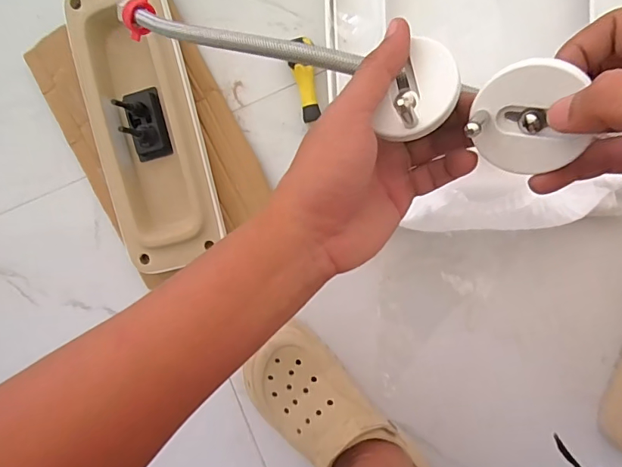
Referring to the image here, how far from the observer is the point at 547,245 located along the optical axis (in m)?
0.549

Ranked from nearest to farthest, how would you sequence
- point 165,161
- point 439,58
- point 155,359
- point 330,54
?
point 155,359
point 439,58
point 330,54
point 165,161

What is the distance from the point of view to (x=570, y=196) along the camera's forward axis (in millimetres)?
484

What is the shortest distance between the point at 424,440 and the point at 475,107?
1.492 ft

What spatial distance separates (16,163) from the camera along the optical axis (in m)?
0.561

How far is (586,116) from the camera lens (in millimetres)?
206

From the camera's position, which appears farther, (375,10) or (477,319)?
(477,319)

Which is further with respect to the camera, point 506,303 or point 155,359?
point 506,303

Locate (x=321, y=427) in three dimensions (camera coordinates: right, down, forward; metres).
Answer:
(0.011, 0.213, 0.505)

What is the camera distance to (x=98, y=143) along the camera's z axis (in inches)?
19.48

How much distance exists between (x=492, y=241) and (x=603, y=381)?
198mm

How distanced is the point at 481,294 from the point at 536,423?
0.531 feet

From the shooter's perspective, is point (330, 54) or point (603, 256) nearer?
point (330, 54)

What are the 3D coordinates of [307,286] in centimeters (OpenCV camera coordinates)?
(-0.2, 3.0, 25.8)

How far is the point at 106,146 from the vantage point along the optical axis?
49.3 cm

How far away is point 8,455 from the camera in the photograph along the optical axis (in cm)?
20.5

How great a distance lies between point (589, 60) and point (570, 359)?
422 mm

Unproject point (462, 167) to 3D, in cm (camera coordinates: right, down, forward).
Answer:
(8.8, -3.9, 27.5)

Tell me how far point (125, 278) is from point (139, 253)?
8.2cm

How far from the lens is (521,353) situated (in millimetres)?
557

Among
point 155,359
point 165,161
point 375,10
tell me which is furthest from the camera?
point 165,161

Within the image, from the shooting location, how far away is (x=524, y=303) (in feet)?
1.823

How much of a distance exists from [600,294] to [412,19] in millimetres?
374
